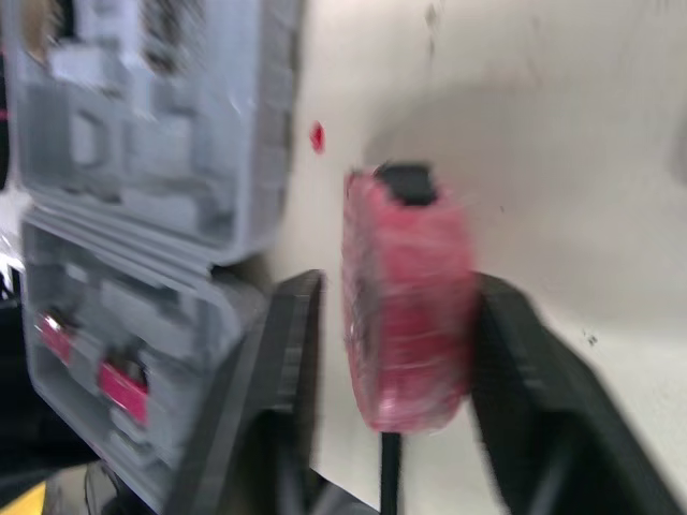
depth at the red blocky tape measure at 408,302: 0.074 metres
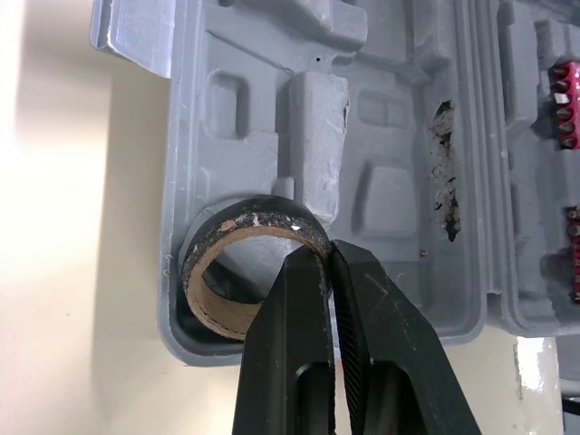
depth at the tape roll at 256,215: 0.092 metres
